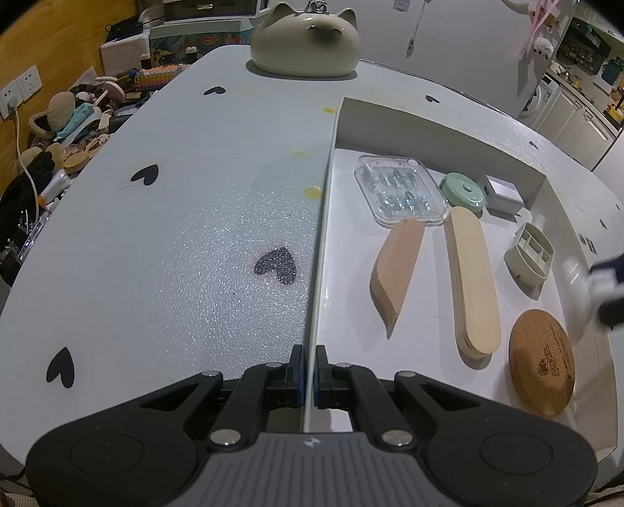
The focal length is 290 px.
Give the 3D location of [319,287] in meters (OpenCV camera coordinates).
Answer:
(0.005, 0.001, 0.175)

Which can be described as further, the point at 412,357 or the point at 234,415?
the point at 412,357

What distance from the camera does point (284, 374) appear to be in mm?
108

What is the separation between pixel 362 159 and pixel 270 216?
106 mm

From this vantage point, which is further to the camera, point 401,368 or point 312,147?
point 312,147

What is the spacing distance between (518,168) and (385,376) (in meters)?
0.29

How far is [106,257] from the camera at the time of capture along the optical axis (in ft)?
0.58

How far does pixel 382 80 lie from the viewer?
394 millimetres

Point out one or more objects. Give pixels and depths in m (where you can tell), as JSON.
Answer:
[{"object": "beige compartment box", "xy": [528, 254], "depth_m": 0.213}, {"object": "white tray", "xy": [323, 218]}, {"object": "cream cat-shaped pot", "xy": [304, 39], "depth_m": 0.295}, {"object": "grey table", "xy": [175, 203], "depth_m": 0.209}, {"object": "green round tin", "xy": [463, 192], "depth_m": 0.245}, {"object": "brown wooden wedge", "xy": [397, 268], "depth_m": 0.187}]

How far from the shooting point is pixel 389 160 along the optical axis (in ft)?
0.84

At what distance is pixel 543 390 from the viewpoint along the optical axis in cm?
16.3

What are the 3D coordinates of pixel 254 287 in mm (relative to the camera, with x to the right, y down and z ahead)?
(-36, 2, 184)

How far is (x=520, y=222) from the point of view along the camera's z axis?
0.27m

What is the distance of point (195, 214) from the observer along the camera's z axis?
0.21 m

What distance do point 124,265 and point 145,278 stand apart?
23mm

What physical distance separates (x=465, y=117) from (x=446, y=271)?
36.0cm

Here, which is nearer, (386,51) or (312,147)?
(312,147)

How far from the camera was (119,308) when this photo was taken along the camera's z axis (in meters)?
0.16
